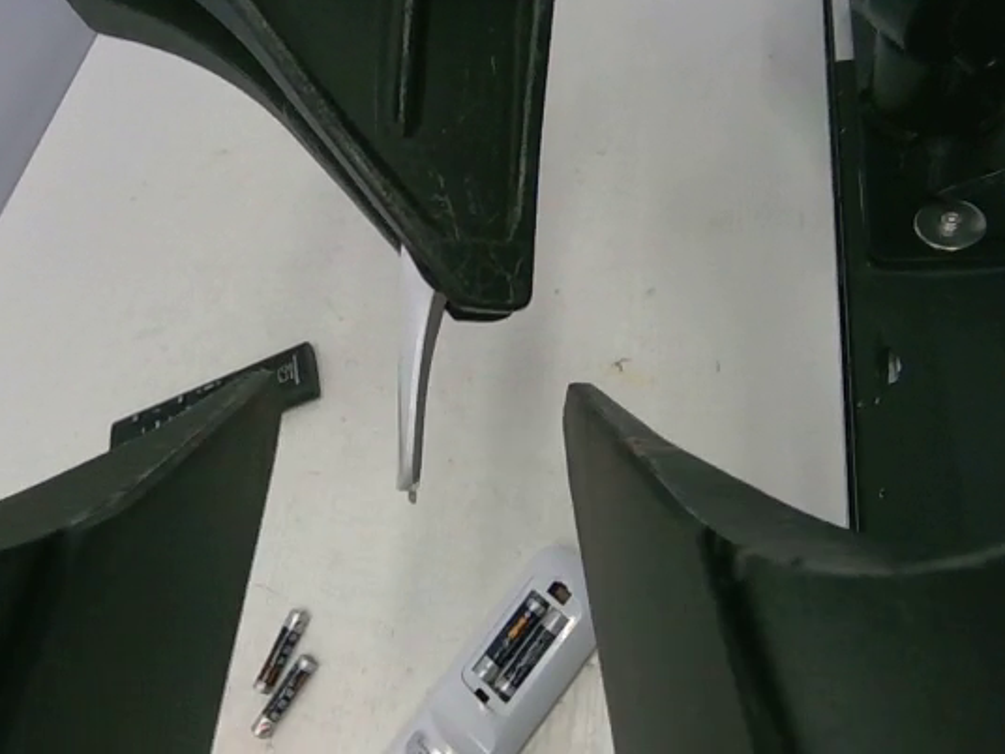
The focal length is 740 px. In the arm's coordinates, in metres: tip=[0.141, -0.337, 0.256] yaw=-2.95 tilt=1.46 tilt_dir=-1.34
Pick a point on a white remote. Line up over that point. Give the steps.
White remote: pixel (507, 679)
Spot straight below the gripper: (621, 613)
Gap right in the picture ≈ -0.049 m
Gap up in the picture ≈ -0.028 m
Picture right, in the arm's axes = (cos(yaw), sin(yaw)) = (cos(-2.95), sin(-2.95)) = (-0.982, -0.190)
Picture up, in the arm's axes = (-sin(yaw), cos(yaw)) = (0.190, -0.982)
Move = gap right × picture right + gap up × picture up = -0.049 × (-0.982, -0.190) + (-0.028) × (0.190, -0.982) = (0.043, 0.037) m
Goal = tip + move = (0.141, -0.337) + (0.043, 0.037) = (0.184, -0.300) m
Distance to move = √(0.043² + 0.037²) = 0.057 m
Lined up already (within 0.02 m)? 0.057 ≥ 0.02, so no
